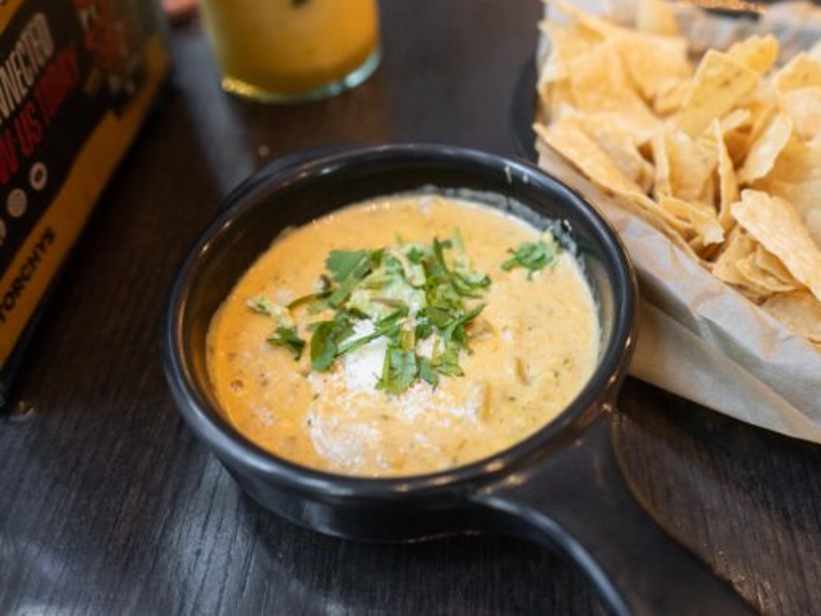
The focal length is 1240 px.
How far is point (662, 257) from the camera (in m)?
0.342
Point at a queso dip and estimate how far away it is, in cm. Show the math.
Pixel: (402, 339)
Endpoints: (211, 364), (593, 310)
Apparent size = sqrt((593 - 211)^2 + (364 - 310)^2) = 386 px
Actual size ≈ 10.3 cm
Depth = focal length * actual size / apparent size = 1240 * 10.3 / 386 = 33.1 cm
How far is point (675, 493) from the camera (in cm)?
32.7
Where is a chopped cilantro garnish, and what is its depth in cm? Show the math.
Pixel: (389, 308)
Endpoints: (252, 308), (482, 296)
Apparent size = sqrt((482 - 252)^2 + (308 - 296)^2) = 230 px
Actual size ≈ 6.3 cm
Depth = focal length * actual size / apparent size = 1240 * 6.3 / 230 = 34.0 cm
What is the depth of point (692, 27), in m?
0.454
